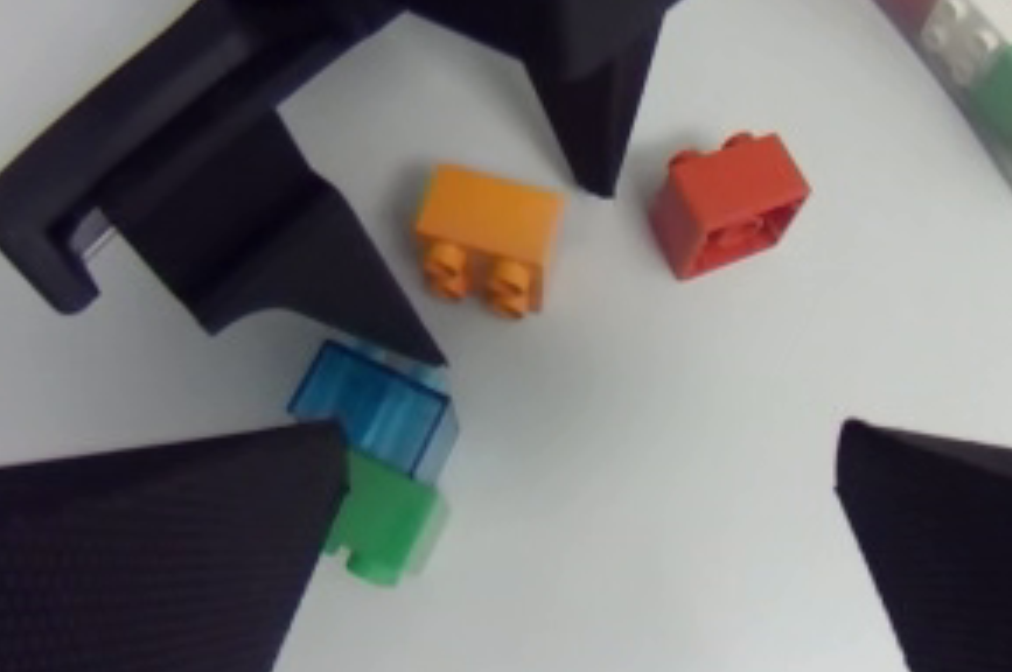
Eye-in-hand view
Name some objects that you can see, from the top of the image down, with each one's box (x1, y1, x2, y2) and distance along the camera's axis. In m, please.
orange toy brick: [651, 133, 809, 280]; 0.190 m
orange toy brick: [413, 164, 564, 318]; 0.181 m
blue translucent toy brick: [287, 343, 459, 483]; 0.160 m
green toy brick: [326, 452, 448, 588]; 0.149 m

